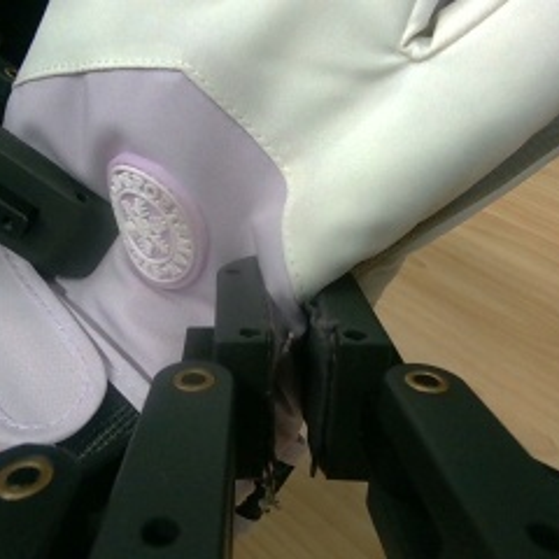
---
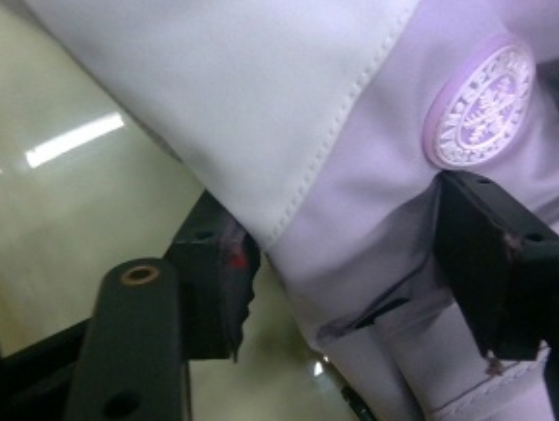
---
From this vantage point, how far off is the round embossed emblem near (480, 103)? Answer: The round embossed emblem near (480, 103) sits about 8.0 centimeters away.
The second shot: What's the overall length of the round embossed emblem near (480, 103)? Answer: 2.8 centimeters.
